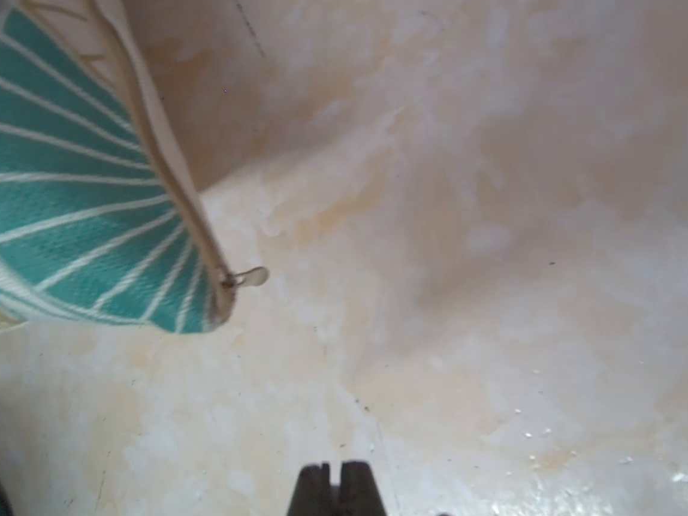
<question>how far apart the spot at (26, 286) and the spot at (612, 160)
(in cm)</question>
<answer>20.0 cm.</answer>
<question>how far apart the spot at (48, 284) and the spot at (147, 480)
(in cm)</question>
<answer>18.3 cm.</answer>
<question>how far apart the spot at (97, 206) and the spot at (327, 506)
(in cm)</question>
<answer>9.1 cm.</answer>
<question>Okay, the spot at (97, 206) versus the spot at (274, 330): which one's closer to the camera?</question>
<answer>The spot at (97, 206).</answer>
<question>I wonder if the spot at (327, 506) is further away from the camera than the spot at (48, 284). (yes/no)</question>
<answer>No.</answer>
<question>From the viewpoint of this shot, is the spot at (147, 480) under 14 cm away? (yes/no)</question>
<answer>No.</answer>
<question>distance from camera to the spot at (26, 286) in cm?</question>
<answer>11.2 cm.</answer>
<question>Checking: how far is the spot at (612, 160) from my camera right now in cm?</question>
<answer>15.5 cm.</answer>
